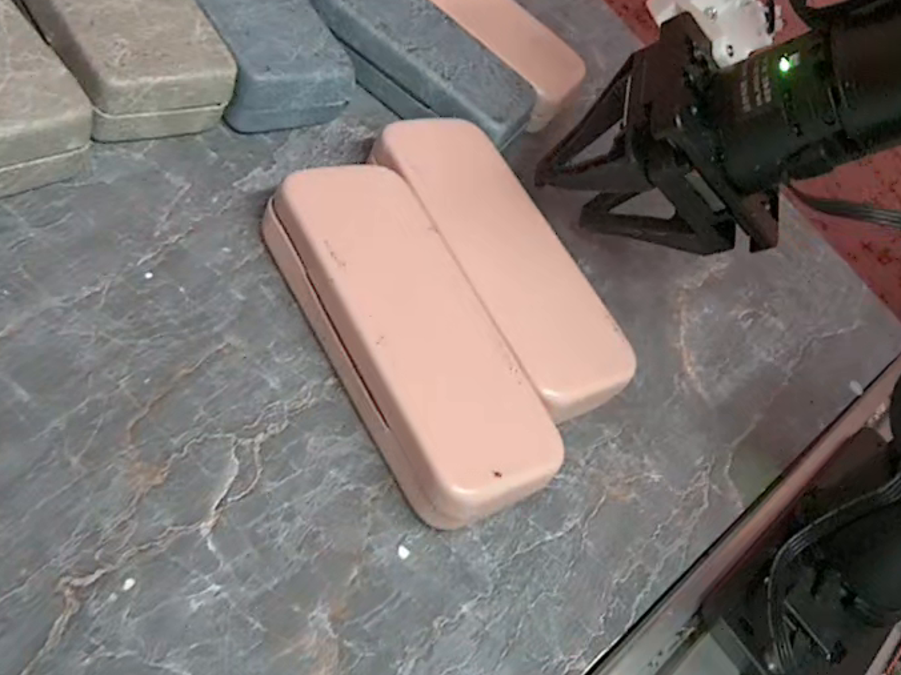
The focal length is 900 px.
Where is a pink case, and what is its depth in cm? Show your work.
Pixel: (439, 388)
Edge pixels: (312, 170), (506, 505)
Apparent size = √((506 − 312)² + (505 − 170)²) = 387 px
Real size ≈ 16.4 cm
Distance from the camera = focal length × real size ÷ apparent size = 900 × 16.4 ÷ 387 = 38.1 cm
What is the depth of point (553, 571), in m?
0.377
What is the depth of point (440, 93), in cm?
48.4
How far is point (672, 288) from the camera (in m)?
0.533
